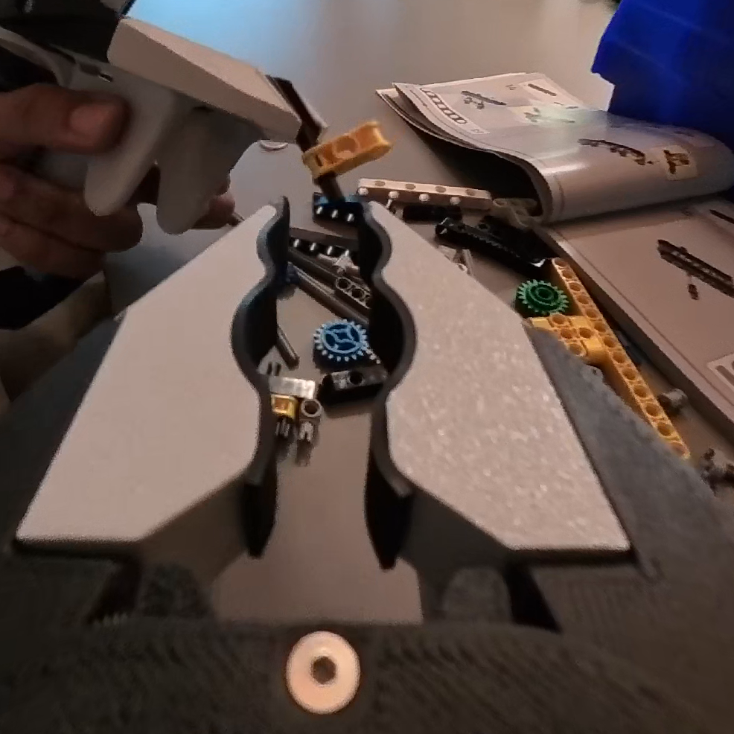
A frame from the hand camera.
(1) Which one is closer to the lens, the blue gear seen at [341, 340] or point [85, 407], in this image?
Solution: Point [85, 407] is the nearer one.
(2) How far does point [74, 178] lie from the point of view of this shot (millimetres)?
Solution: That's 201 mm.
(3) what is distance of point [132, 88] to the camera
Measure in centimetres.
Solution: It's roughly 16.8 cm from the lens.
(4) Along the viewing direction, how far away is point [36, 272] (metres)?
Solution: Roughly 0.218 m from the viewpoint.
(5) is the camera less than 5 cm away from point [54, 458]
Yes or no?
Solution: no
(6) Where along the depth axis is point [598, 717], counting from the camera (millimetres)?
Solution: Around 55 mm.
